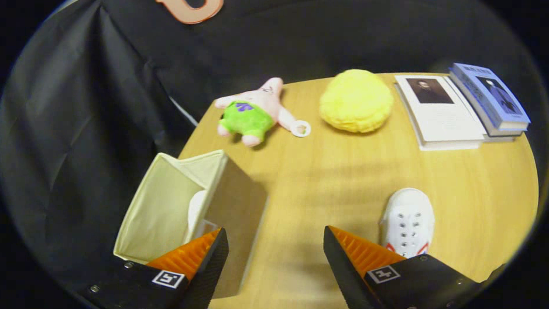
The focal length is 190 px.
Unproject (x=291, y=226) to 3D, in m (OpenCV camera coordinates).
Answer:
(0.036, 0.170, 0.370)

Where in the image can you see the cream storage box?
(186, 203)

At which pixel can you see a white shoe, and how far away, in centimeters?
(409,220), 23.0 centimeters

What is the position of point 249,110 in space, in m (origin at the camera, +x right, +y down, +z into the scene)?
(-0.071, -0.140, 0.520)

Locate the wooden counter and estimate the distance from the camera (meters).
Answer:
(315, 191), 0.405 meters

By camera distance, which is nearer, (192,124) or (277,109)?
(277,109)

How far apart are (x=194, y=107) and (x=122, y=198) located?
0.733 meters

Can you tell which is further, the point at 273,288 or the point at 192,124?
the point at 192,124

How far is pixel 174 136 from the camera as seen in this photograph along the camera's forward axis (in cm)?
105.5

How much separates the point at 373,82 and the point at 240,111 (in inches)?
14.16

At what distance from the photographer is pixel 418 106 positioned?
0.358m

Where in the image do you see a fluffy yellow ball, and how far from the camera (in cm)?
(357, 100), 36.9 cm

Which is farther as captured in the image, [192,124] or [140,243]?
[192,124]

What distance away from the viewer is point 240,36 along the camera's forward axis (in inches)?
25.11

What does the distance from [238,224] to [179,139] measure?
945 mm

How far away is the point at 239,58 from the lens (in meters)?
0.740

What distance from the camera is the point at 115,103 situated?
70.7cm

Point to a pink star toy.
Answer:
(254, 109)

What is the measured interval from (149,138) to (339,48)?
1.055 metres

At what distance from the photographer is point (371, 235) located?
287 millimetres

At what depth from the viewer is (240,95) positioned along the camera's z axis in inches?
22.98

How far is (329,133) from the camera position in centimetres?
48.7
